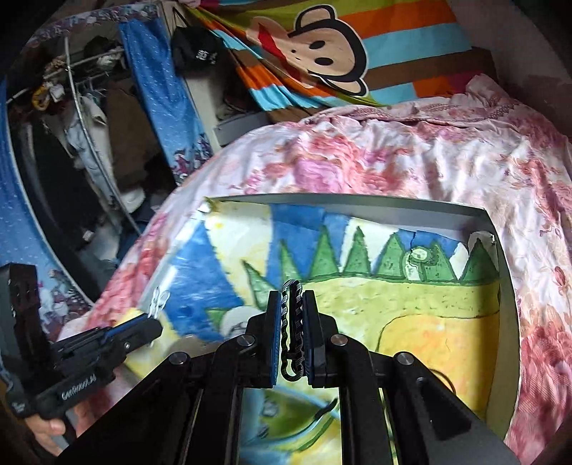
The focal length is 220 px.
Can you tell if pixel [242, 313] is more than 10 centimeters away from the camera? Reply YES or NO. YES
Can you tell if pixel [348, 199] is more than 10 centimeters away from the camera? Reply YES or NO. YES
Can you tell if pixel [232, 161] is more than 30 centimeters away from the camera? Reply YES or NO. YES
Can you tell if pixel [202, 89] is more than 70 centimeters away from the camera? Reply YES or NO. YES
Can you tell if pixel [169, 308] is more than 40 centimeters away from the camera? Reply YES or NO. NO
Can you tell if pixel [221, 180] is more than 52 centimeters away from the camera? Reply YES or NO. NO
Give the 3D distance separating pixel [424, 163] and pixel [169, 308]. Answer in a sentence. As the crow flies, pixel [424, 163] to pixel [169, 308] is 51.4 centimeters.
